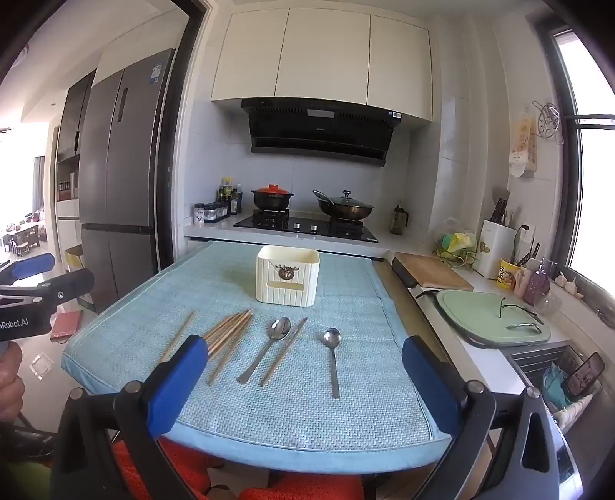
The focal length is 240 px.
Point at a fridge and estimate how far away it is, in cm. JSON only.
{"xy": [110, 205], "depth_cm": 102.9}
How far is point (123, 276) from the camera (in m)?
1.173
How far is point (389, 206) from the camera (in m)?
1.515
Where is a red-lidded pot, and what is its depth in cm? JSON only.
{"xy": [268, 198], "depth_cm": 125.1}
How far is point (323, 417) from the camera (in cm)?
30.5
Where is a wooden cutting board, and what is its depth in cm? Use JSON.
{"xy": [430, 271], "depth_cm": 74.0}
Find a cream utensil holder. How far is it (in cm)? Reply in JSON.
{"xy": [287, 273], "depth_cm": 58.5}
